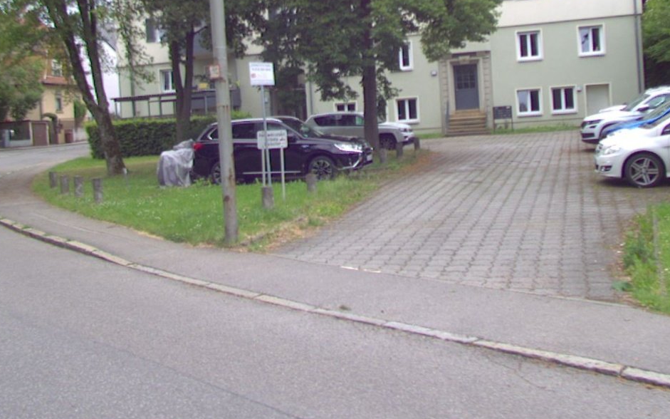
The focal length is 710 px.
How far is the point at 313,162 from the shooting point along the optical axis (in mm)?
17242

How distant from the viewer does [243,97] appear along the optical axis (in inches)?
1576

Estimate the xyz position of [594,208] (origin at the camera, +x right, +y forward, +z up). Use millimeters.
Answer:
(3981, 11022, 32)

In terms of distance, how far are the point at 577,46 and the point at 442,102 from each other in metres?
6.93

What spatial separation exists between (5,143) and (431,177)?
152ft

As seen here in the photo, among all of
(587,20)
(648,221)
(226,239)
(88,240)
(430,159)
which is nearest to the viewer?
(648,221)

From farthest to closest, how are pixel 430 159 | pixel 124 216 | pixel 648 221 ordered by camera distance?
1. pixel 430 159
2. pixel 124 216
3. pixel 648 221

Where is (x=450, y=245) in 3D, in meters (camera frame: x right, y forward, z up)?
(1.46, 9.14, -0.43)

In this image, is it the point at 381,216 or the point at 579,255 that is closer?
the point at 579,255

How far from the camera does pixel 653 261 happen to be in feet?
24.4

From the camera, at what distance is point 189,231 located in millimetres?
10727

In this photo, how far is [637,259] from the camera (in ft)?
24.5

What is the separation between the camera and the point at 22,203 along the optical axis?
56.6 feet

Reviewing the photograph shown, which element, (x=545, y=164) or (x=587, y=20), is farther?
(x=587, y=20)

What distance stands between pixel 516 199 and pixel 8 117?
58860 millimetres

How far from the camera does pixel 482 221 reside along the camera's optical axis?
35.1 feet

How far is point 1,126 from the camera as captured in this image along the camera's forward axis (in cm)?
5711

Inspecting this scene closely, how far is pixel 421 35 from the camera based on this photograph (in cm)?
2523

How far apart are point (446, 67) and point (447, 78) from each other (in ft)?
1.77

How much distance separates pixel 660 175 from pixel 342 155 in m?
7.03

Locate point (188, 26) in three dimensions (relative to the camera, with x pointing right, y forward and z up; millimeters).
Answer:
(-5427, 25680, 6576)

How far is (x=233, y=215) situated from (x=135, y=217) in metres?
1.88
